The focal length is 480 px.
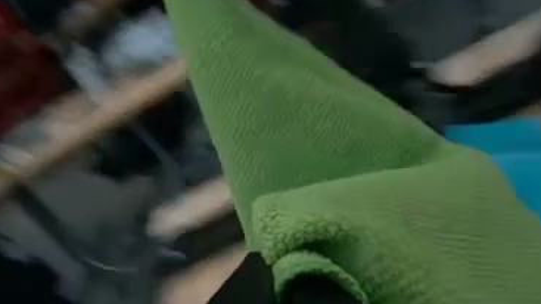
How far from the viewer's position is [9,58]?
3727 millimetres

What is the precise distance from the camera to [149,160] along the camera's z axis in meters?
2.43

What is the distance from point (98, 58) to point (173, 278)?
177.6 centimetres

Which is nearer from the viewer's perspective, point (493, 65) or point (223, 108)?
point (223, 108)

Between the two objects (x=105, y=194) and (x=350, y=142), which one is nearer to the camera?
(x=350, y=142)

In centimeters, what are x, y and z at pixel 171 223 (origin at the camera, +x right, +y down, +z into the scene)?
(-15.7, 11.4, 74.3)

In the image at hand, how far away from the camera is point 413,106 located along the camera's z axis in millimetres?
562

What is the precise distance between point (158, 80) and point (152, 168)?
0.64m

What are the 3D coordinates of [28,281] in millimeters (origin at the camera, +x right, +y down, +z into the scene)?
(-1184, 628, 2203)

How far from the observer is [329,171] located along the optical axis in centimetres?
13.0

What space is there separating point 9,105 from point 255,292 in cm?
432.2

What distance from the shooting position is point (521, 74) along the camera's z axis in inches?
21.76

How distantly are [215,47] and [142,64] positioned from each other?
2.03 metres

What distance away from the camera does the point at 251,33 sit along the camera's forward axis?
0.14 meters

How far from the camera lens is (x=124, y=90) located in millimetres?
2073

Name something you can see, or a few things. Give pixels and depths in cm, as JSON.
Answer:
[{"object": "green towel", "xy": [310, 254], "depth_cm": 9.8}]

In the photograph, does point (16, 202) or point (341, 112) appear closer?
point (341, 112)

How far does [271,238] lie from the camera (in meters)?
0.10
